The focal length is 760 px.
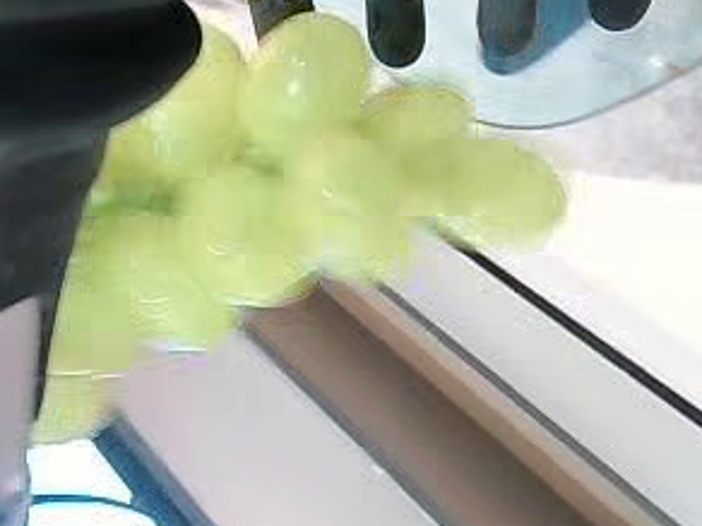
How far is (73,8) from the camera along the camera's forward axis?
0.05 meters

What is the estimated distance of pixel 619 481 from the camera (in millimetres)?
1517

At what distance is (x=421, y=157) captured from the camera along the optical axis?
108 millimetres

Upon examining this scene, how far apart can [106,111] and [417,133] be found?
61 mm

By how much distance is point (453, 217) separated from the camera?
104 mm

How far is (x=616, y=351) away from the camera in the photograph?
1.56m

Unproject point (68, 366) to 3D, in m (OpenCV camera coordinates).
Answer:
(-0.050, 0.019, 0.147)

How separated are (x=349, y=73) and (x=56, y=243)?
67 mm

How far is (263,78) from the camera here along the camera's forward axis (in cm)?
13.5

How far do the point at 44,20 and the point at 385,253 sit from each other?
0.06m

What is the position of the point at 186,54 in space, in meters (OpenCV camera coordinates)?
(-0.013, -0.017, 0.063)

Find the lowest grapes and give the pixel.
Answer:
(311, 164)

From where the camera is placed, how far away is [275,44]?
136 mm

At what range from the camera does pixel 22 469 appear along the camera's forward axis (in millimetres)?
109
